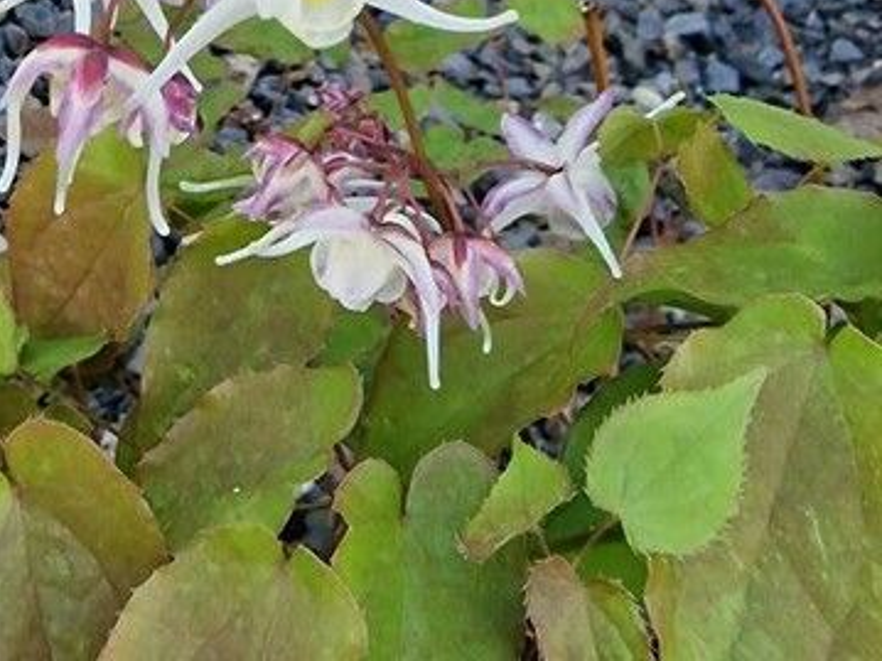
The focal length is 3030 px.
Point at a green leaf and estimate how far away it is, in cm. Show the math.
Pixel: (784, 497)
Endpoints: (767, 659), (807, 303)
Size in pixels = √((807 − 767)² + (659 − 303)²) = 358 px
True size ≈ 3.7 cm
Distance = focal length × true size / size in pixels = 3030 × 3.7 / 358 = 31.3 cm
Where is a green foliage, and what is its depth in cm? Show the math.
Pixel: (495, 377)
Endpoints: (357, 448), (608, 281)
Size in pixels = √((608 − 357)² + (448 − 281)²) = 301 px
True size ≈ 3.6 cm
Distance = focal length × true size / size in pixels = 3030 × 3.6 / 301 = 36.2 cm
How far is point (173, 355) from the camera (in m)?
0.368
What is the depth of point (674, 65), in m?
0.551
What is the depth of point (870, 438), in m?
0.318
